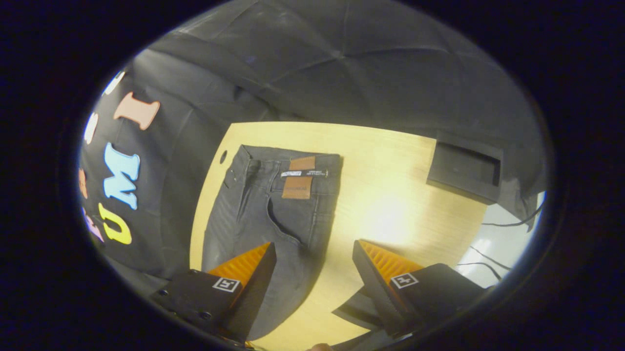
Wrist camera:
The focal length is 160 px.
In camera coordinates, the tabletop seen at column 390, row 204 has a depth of 14.1 cm.
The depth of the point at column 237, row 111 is 70.4 cm.
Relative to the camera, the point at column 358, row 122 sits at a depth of 60.4 cm.
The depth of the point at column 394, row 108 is 42.5 cm.
